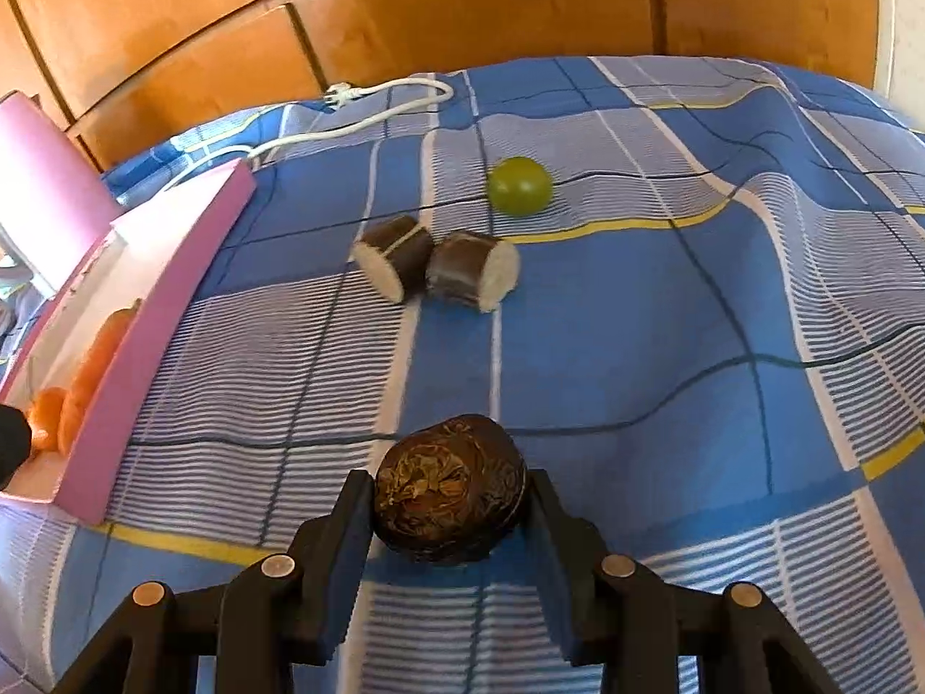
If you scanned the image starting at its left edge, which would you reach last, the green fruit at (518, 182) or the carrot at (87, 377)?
The green fruit.
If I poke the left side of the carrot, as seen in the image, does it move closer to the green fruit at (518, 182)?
Yes.
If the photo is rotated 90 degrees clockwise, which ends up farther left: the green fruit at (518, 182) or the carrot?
The carrot.
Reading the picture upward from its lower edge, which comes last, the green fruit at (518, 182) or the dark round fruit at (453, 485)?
The green fruit.
